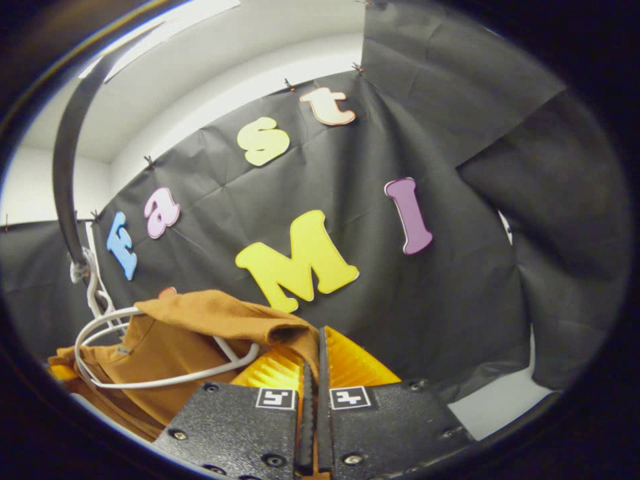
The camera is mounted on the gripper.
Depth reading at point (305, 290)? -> Somewhere near 0.704 meters.
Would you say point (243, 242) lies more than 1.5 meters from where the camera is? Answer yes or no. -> No.
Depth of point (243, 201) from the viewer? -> 0.763 meters.
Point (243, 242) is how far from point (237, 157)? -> Best guess: 0.422 meters.
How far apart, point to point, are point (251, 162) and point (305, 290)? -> Around 0.610 meters, point to point.
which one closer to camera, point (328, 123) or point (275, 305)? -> Should be point (275, 305).
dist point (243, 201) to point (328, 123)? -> Looks like 0.529 meters.
